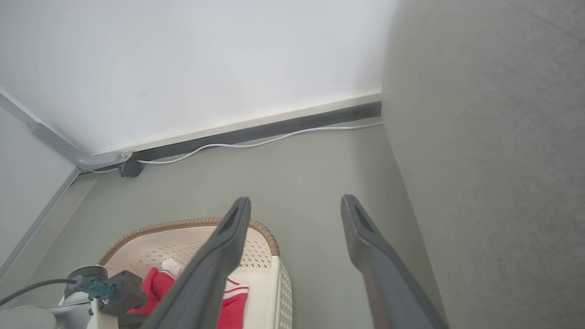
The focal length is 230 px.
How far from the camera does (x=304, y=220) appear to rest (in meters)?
0.471

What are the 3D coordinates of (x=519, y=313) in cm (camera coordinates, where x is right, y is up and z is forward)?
(13.0, -7.5, 11.7)

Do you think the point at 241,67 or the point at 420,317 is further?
the point at 241,67

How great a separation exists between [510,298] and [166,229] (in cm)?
40.0

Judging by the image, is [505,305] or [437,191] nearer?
[505,305]

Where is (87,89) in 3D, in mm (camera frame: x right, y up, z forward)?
(-538, 243, 591)

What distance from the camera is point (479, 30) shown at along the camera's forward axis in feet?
0.505

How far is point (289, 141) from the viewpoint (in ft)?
2.152

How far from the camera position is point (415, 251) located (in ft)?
1.215

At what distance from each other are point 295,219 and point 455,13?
395 millimetres

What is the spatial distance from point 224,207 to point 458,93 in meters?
0.504

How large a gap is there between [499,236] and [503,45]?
12.0 cm

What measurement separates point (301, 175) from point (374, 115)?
0.269 meters

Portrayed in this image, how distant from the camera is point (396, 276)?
0.207ft

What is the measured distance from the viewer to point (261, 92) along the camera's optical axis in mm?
590

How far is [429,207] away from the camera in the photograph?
9.39 inches

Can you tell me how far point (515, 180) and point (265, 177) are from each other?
1.660 feet

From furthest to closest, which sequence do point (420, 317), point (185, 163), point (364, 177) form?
point (185, 163) → point (364, 177) → point (420, 317)

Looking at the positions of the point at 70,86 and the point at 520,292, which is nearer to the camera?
the point at 520,292

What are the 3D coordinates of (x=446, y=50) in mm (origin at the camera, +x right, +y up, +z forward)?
(134, 110, 185)

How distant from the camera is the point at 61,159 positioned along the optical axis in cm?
70.8

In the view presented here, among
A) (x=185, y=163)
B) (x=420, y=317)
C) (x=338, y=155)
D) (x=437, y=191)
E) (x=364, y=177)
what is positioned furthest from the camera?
(x=185, y=163)

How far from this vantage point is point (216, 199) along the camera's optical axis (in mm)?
583
